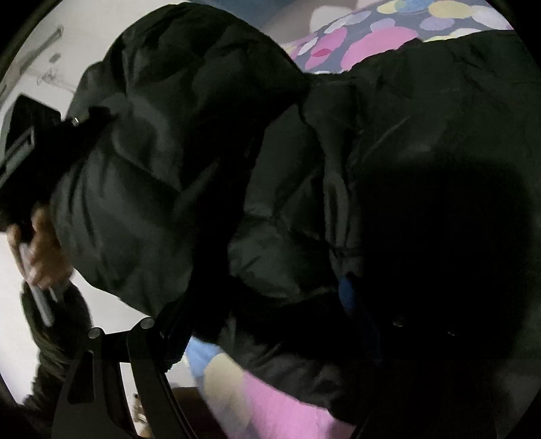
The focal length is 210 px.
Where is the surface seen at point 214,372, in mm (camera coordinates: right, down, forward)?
(-69, 171, 191)

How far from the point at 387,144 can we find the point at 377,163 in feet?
0.054

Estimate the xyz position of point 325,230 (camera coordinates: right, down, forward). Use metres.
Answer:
(0.029, 0.002, 0.115)

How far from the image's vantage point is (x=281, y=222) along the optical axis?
0.374 feet

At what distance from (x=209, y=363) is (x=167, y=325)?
19.1 centimetres

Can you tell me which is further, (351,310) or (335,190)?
(335,190)

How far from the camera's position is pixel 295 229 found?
0.111 metres

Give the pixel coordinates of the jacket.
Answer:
(189, 176)

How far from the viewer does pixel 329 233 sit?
0.114m

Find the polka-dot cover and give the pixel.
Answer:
(372, 44)

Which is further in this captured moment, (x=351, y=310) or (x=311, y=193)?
(x=311, y=193)

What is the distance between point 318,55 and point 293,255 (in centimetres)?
48.0

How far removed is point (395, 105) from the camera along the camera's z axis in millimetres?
116

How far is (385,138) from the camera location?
112 millimetres

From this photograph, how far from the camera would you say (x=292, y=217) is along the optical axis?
0.366ft

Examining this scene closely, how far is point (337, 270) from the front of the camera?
10.9 centimetres

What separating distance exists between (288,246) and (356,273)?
0.131 ft

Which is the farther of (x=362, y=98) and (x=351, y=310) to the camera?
(x=362, y=98)

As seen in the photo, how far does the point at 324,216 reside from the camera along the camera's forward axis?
116 millimetres
